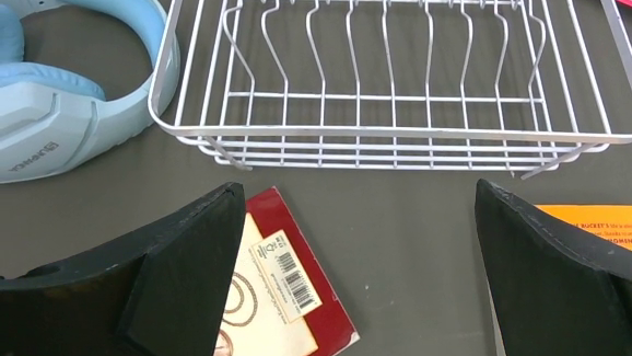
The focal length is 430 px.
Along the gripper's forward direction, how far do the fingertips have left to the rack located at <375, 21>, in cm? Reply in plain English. Still 27.9 centimetres.
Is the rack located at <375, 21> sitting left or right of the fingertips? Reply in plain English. Right.
